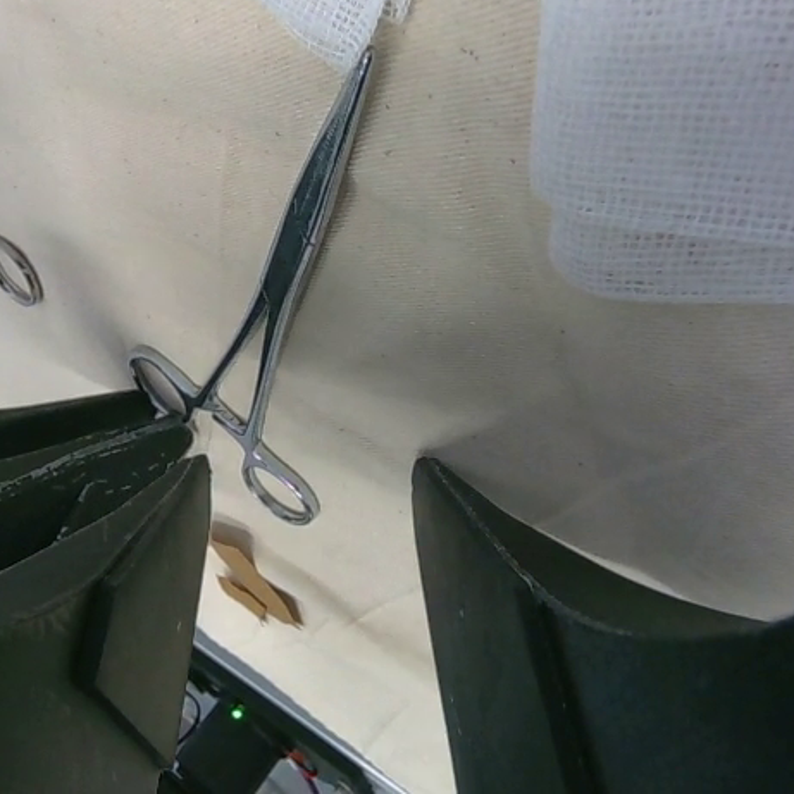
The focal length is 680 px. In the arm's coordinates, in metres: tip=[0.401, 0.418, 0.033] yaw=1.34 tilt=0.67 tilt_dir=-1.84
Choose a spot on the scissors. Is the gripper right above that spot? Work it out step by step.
Scissors: at (293, 252)
Spot straight below the gripper: (348, 433)
Gap right in the picture ≈ -0.013 m
Gap up in the picture ≈ 0.047 m
Picture right, in the arm's axes = (cos(yaw), sin(yaw)) = (cos(1.34), sin(1.34)) = (0.229, 0.973)
Picture up, in the arm's axes = (-sin(yaw), cos(yaw)) = (-0.973, 0.229)
Move = gap right * picture right + gap up * picture up = -0.013 * (0.229, 0.973) + 0.047 * (-0.973, 0.229) = (-0.049, -0.002) m
Target = tip + move = (0.401, 0.418) + (-0.049, -0.002) = (0.352, 0.416) m
Length of the move = sqrt((-0.049)^2 + (-0.002)^2) = 0.049 m
Lined up (within 0.02 m)? 0.049 >= 0.02, so no
